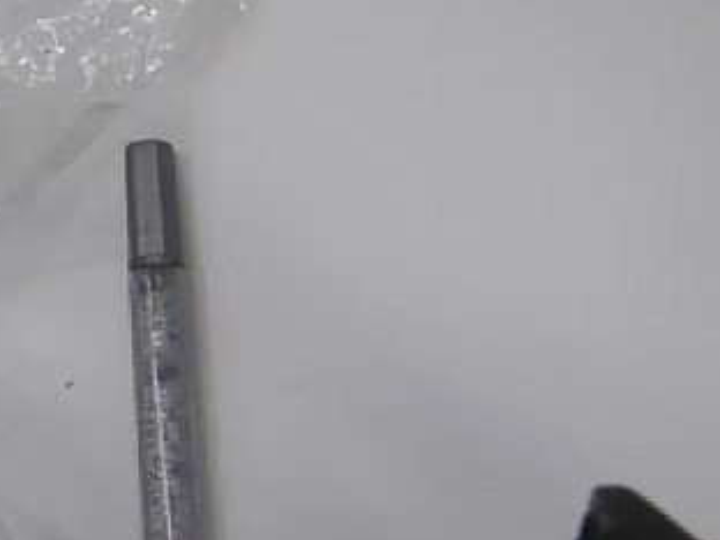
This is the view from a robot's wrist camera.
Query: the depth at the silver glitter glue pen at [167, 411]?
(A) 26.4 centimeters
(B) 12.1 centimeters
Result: A
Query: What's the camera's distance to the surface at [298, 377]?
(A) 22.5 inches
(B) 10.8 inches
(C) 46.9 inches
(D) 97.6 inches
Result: B
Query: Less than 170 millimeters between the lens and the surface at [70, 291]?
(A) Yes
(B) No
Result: B
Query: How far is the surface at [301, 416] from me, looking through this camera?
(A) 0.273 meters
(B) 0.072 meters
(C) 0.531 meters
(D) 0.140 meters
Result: A
